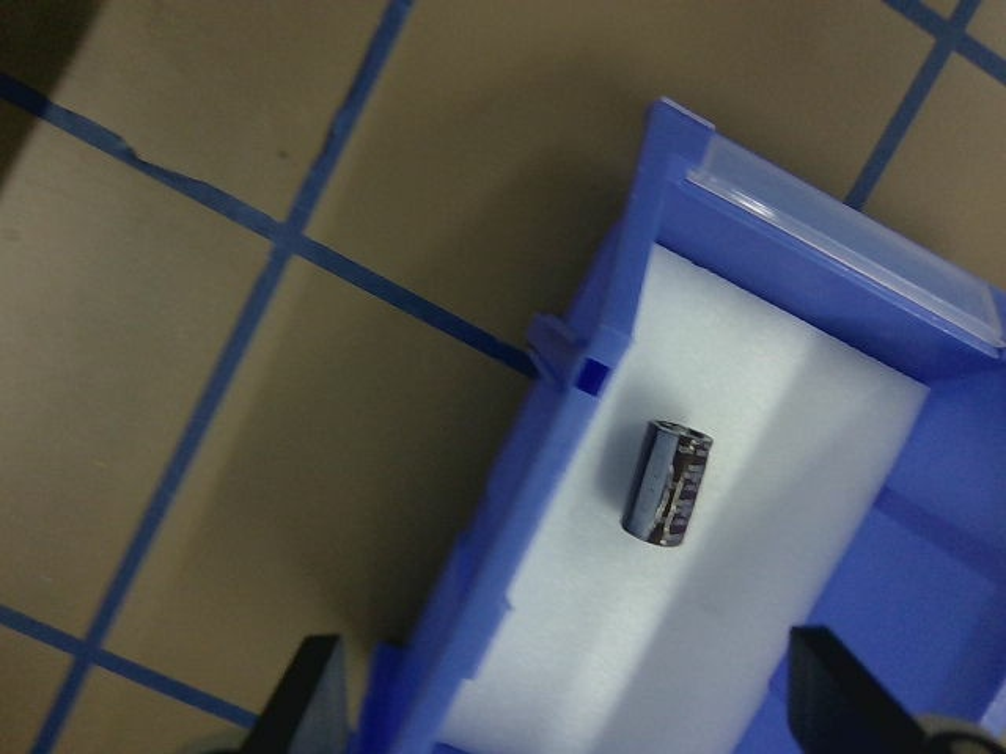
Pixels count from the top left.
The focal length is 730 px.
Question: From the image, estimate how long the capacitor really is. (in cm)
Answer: 5.8 centimeters end to end.

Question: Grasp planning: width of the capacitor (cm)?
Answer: Close to 2.9 centimeters.

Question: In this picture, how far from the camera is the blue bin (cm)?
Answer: Depth: 24.6 centimeters.

